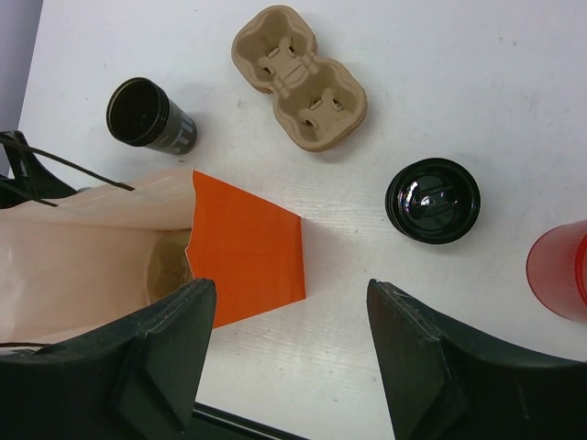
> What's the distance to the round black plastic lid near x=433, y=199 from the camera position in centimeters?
I'd estimate 39 cm.
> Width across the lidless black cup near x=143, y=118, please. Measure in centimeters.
Maybe 8 cm.
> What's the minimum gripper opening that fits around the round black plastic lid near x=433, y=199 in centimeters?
Just about 10 cm.
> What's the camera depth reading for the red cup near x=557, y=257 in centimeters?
Around 32 cm.
